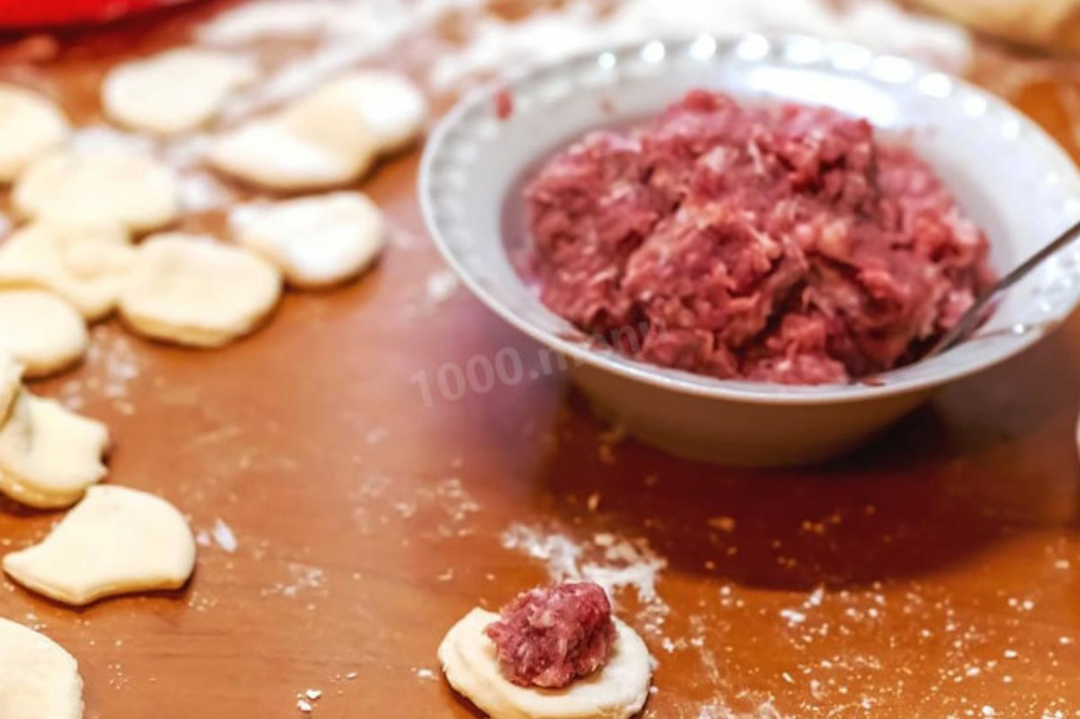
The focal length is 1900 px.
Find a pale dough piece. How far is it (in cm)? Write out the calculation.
Position in the image: (297, 147)
Opposite edges: (210, 157), (372, 139)
Size in the image = √((372 - 210)² + (157 - 139)²) = 163 px
Physical size ≈ 5.9 cm
Distance = focal length × physical size / size in the image = 1900 × 5.9 / 163 = 68.8 cm
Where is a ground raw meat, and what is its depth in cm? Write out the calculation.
Position in the image: (755, 243)
Opposite edges: (529, 220), (988, 267)
Size in the image = √((988 - 529)² + (267 - 220)²) = 461 px
Physical size ≈ 13.3 cm
Distance = focal length × physical size / size in the image = 1900 × 13.3 / 461 = 54.8 cm
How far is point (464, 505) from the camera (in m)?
0.555
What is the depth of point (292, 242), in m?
0.638
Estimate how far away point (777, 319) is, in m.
0.538
